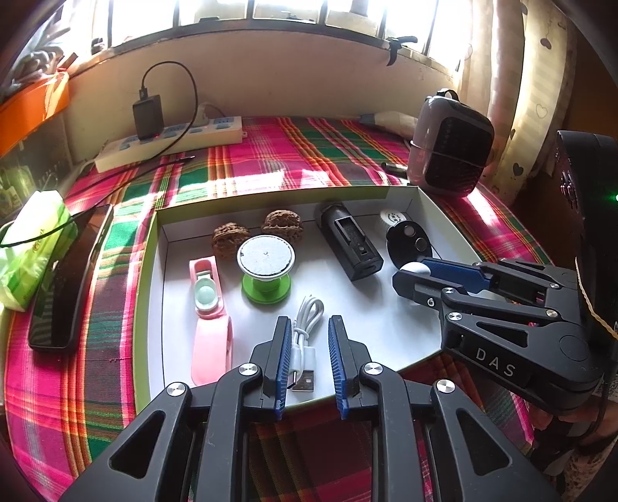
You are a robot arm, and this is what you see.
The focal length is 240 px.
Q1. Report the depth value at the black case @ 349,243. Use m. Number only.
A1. 0.168

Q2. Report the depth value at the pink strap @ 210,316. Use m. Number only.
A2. 0.119

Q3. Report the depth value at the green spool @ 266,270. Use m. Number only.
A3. 0.130

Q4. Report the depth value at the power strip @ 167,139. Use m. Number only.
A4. 0.268

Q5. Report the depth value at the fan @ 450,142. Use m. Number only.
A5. 0.218

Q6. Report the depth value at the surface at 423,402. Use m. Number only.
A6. 0.063

